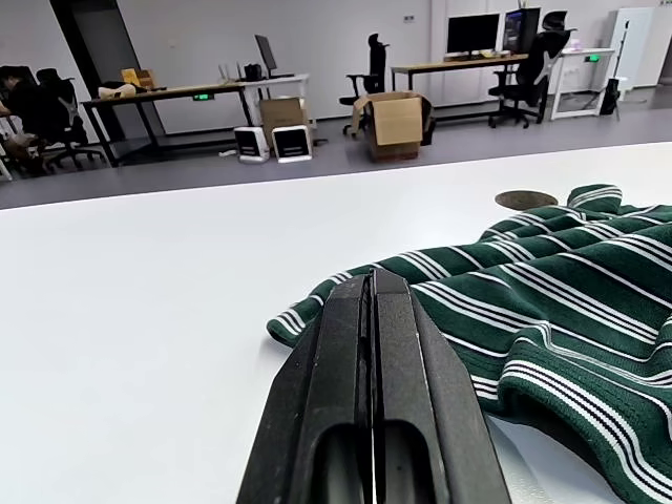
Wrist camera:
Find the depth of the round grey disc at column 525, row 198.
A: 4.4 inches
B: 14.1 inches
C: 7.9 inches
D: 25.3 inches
B
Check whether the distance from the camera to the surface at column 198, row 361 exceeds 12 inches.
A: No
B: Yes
A
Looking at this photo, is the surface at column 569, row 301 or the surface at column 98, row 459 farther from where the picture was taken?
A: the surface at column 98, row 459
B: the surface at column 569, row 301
B
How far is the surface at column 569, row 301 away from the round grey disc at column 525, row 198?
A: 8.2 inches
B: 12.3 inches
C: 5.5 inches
A
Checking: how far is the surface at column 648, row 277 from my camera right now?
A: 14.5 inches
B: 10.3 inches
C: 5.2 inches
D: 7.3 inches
D
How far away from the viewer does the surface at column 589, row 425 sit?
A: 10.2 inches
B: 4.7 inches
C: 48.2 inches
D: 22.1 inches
B
